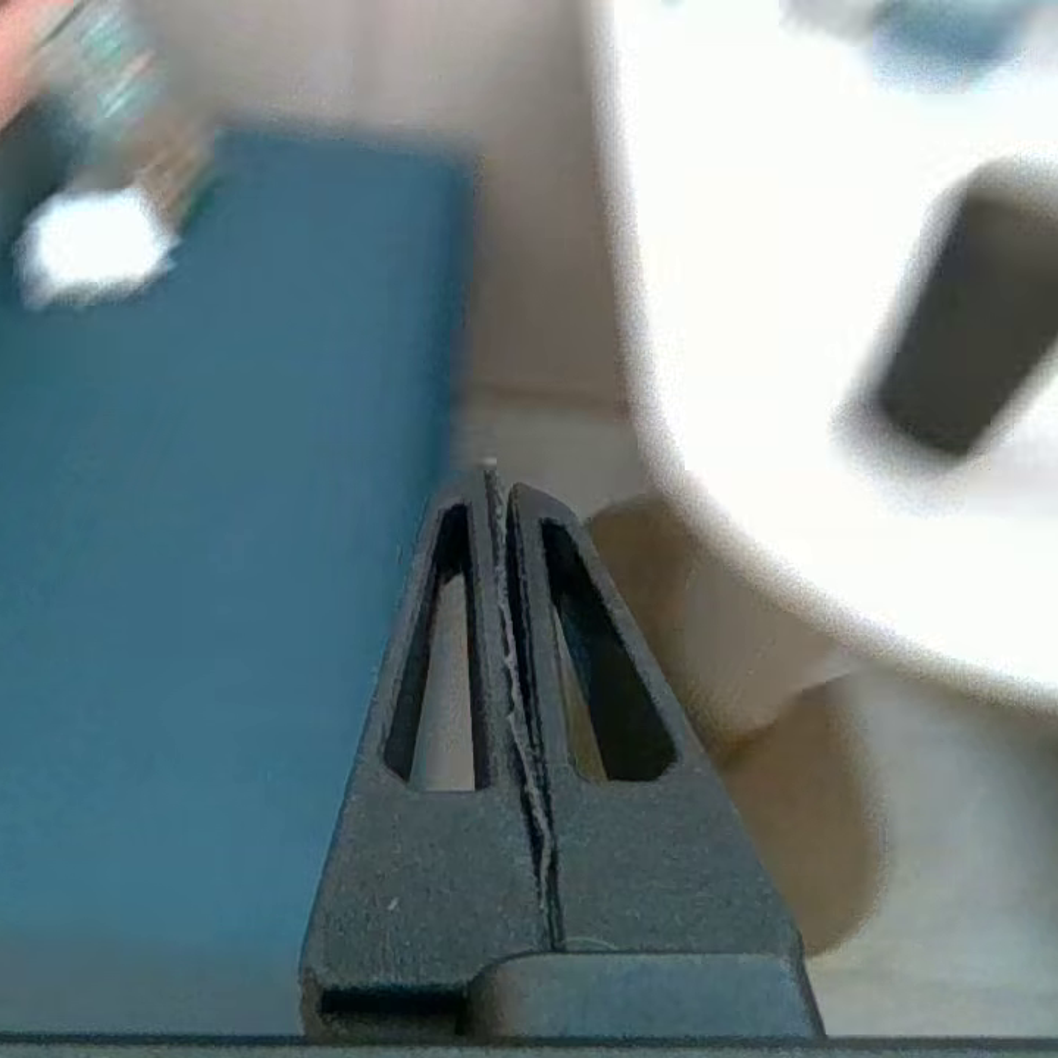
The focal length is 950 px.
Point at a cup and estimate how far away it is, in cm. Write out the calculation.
Position in the image: (992, 322)
Endpoints: (931, 450), (1051, 215)
Span in pixels = √((1051 - 931)² + (450 - 215)²) = 264 px
Real span ≈ 11.6 cm
Depth = focal length × real span / span in pixels = 950 × 11.6 / 264 = 41.7 cm
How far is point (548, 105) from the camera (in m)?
1.475
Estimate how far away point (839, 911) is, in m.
1.125
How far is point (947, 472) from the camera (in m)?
0.459
